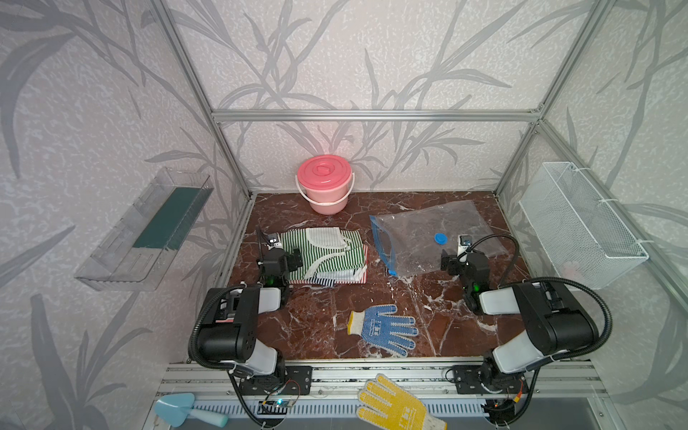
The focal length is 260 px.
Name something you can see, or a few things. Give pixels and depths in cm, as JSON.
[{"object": "red white striped garment", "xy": [366, 251], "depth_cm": 102.0}, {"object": "blue white striped garment", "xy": [326, 279], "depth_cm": 92.0}, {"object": "white wire mesh basket", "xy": [594, 247], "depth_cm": 62.3}, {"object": "blue dotted work glove", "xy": [376, 325], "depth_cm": 84.8}, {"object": "pink lidded plastic bucket", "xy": [326, 182], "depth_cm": 101.0}, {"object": "yellow dotted work glove", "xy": [392, 407], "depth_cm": 70.4}]
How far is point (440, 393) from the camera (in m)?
0.741
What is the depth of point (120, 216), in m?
0.626
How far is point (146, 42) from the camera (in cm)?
69.9
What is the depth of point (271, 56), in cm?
82.7
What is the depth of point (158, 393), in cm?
73.7
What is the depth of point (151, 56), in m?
0.718
